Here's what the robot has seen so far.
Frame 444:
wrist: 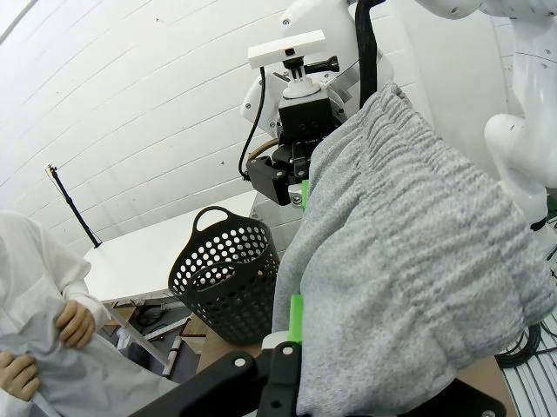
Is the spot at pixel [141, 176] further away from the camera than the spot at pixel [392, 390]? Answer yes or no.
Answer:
Yes.
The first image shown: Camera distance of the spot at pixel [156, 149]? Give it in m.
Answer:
Approximately 1.731m.
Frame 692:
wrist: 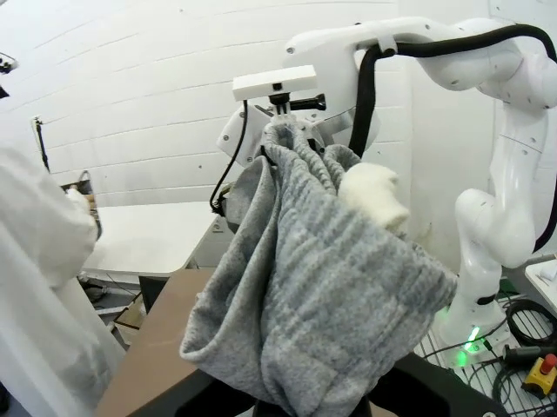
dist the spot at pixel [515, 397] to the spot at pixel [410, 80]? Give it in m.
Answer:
Looks like 1.501m.
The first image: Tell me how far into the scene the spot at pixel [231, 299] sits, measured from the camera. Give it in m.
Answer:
Approximately 0.554m.
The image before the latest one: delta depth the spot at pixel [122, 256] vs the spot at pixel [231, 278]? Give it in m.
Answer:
Just about 0.819m.
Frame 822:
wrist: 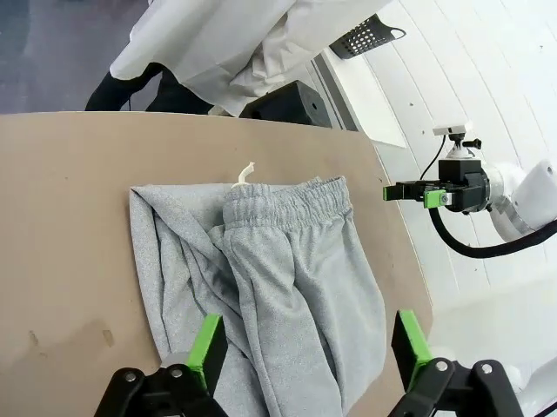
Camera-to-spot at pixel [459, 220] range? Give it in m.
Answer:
About 1.576m.
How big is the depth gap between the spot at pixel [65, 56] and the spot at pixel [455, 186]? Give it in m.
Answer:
My estimate is 0.634m.
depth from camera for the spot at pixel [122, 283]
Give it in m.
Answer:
Approximately 0.216m.
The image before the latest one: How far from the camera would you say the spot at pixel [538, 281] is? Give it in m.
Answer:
That's 0.767m.
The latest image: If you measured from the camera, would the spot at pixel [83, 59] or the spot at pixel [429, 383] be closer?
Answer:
Going with the spot at pixel [429, 383].
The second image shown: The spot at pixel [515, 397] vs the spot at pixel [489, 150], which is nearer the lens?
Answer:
the spot at pixel [515, 397]
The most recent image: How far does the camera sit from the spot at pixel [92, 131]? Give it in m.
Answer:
About 0.234m.
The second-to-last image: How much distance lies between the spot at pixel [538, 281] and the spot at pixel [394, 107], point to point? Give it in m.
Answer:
About 1.146m, straight-line.
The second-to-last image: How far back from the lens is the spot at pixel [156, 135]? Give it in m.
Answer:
That's 1.698m.
